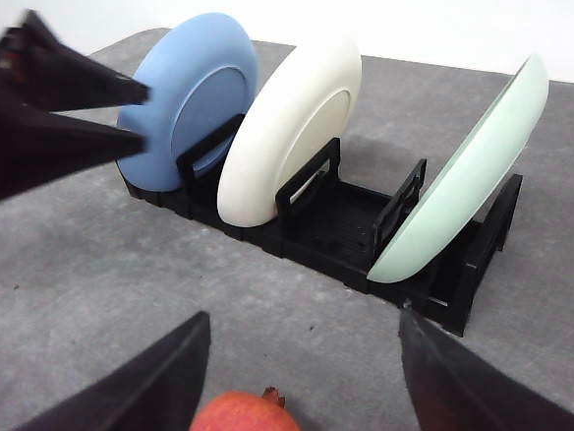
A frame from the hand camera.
Q1. please estimate depth for pixel (32,305)
A1. 16.7 inches

Q2. please estimate depth for pixel (380,369)
A2. 13.0 inches

Q3. please estimate depth for pixel (100,289)
A3. 16.9 inches

Q4. please estimate depth for pixel (368,161)
A4. 21.1 inches

Q5. please estimate depth for pixel (139,394)
A5. 3.2 inches

